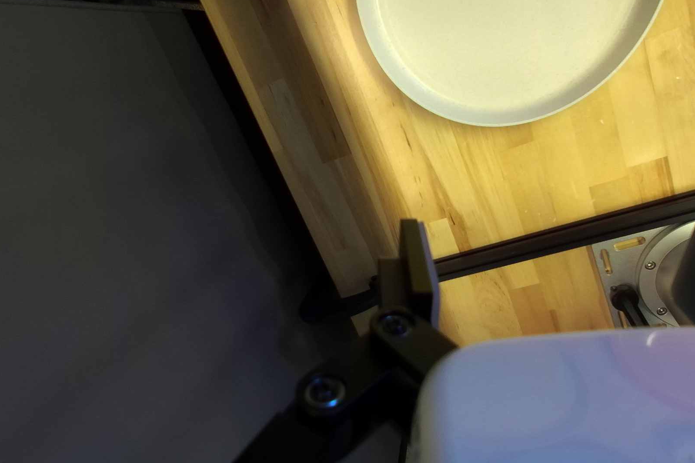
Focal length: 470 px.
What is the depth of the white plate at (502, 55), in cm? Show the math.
Actual size: about 21.4 cm
Opposite edges: (377, 60), (626, 60)
Apparent size = 626 - 377 = 249 px
Distance = focal length * actual size / apparent size = 470 * 21.4 / 249 = 40.4 cm
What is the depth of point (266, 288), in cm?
56.5
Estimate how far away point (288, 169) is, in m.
0.51
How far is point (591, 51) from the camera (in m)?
0.40
